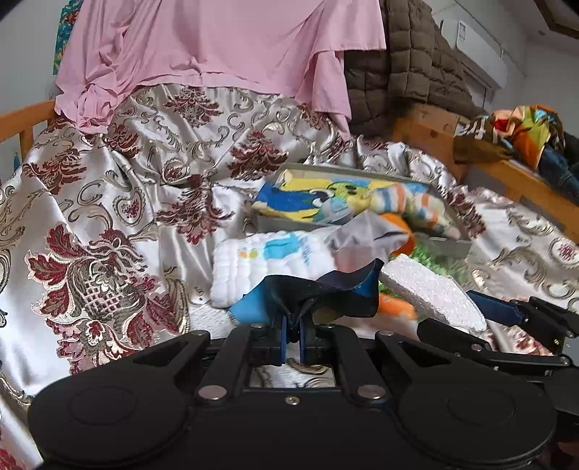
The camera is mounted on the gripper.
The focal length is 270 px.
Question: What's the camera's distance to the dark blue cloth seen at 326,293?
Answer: About 0.158 m.

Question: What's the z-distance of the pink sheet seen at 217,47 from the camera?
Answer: About 0.784 m.

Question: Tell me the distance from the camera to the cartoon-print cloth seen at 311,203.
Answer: About 0.512 m.

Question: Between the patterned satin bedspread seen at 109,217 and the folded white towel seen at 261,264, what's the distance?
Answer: About 0.199 m.

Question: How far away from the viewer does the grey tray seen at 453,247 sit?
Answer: About 0.376 m.

